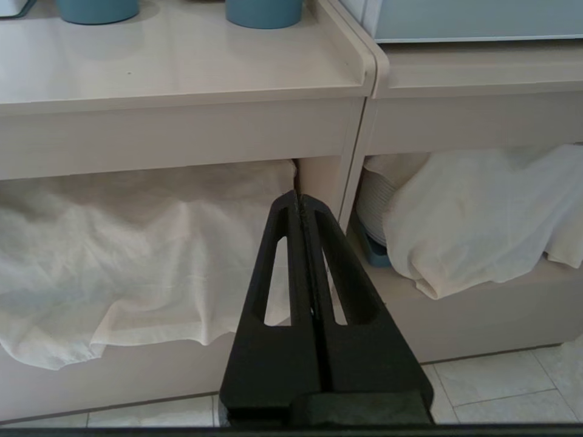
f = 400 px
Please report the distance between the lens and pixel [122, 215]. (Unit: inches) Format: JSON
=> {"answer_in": 27.3}
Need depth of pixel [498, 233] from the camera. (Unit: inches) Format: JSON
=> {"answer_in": 33.8}
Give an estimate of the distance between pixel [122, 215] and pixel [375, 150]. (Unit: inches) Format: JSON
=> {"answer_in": 17.7}
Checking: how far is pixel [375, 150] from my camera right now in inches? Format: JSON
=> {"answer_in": 22.0}
